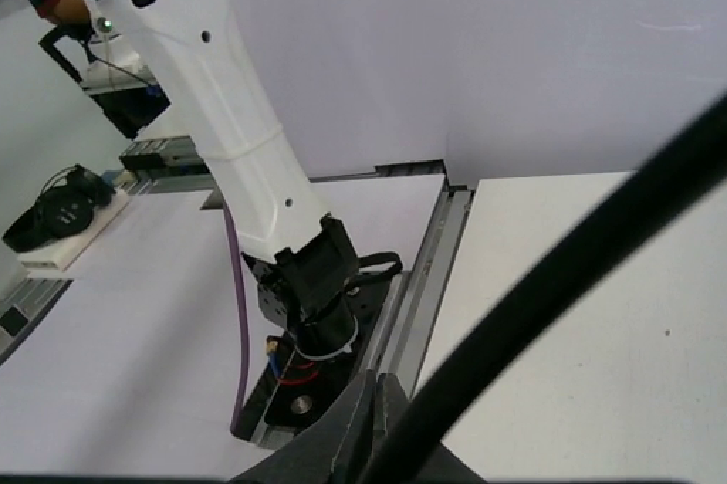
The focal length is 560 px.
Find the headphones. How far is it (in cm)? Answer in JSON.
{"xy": [63, 210], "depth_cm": 79.2}
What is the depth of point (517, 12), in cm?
58.0
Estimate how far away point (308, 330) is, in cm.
49.5
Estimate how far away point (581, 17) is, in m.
0.568
